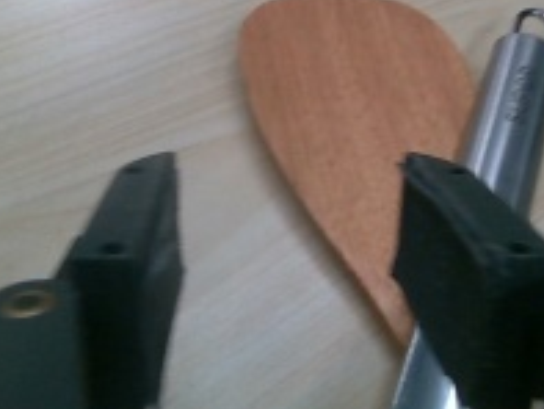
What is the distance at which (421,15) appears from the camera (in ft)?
0.68

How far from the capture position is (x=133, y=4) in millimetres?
201

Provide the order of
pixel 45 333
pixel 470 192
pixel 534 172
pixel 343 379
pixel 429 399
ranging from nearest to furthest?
pixel 45 333 < pixel 470 192 < pixel 429 399 < pixel 343 379 < pixel 534 172

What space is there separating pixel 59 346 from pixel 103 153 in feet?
0.38

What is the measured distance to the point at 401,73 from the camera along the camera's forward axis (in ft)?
0.63

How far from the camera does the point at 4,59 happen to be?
18.1cm

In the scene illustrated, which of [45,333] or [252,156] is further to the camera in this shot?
[252,156]

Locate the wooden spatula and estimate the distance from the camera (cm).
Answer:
(352, 122), 17.9 cm

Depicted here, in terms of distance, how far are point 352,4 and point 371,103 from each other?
42 mm

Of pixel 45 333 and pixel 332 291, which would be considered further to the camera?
pixel 332 291

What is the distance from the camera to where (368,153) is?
17.4 centimetres

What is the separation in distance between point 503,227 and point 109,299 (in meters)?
0.05

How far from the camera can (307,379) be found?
14.8cm

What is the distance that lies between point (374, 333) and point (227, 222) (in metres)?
0.05

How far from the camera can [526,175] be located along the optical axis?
0.17 meters

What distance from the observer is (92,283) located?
0.07 m

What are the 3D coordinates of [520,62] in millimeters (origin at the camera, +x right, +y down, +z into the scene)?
(76, -44, 187)

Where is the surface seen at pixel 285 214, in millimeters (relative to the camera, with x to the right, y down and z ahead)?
(4, 3, 168)
